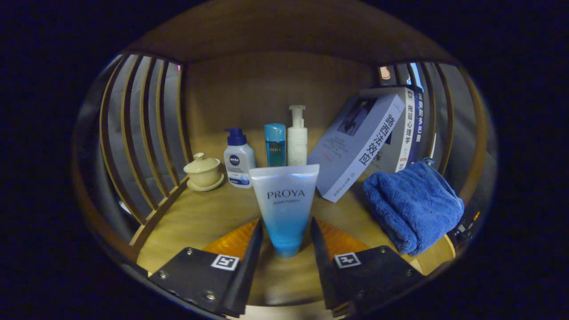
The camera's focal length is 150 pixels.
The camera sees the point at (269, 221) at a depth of 11cm.
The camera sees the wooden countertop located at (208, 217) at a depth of 20cm.
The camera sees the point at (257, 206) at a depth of 24cm.
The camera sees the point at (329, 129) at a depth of 34cm.
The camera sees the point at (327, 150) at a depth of 30cm.
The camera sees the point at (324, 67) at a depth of 28cm.
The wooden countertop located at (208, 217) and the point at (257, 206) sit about 9cm from each other.
